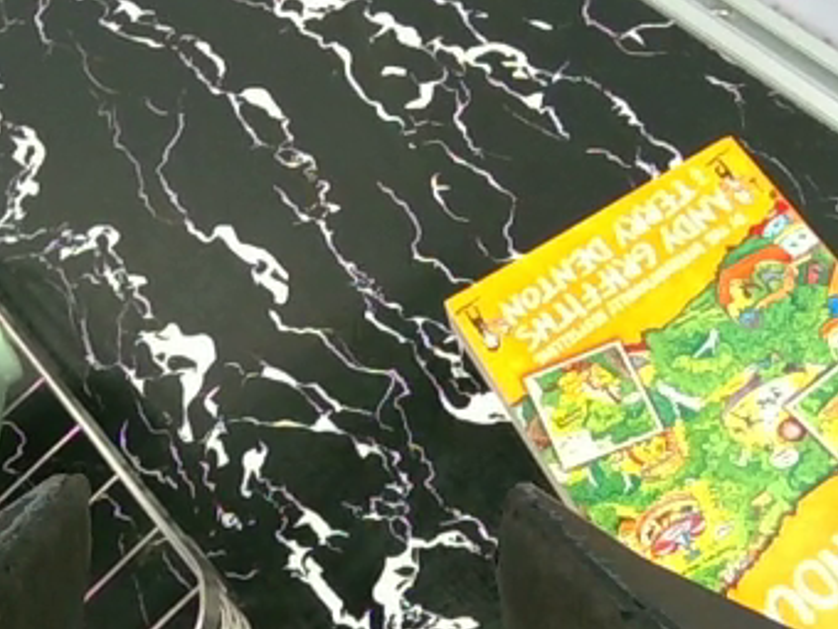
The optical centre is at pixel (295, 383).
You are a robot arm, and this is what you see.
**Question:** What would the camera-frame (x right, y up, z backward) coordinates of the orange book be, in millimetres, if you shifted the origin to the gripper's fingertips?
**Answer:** (149, 23, -203)

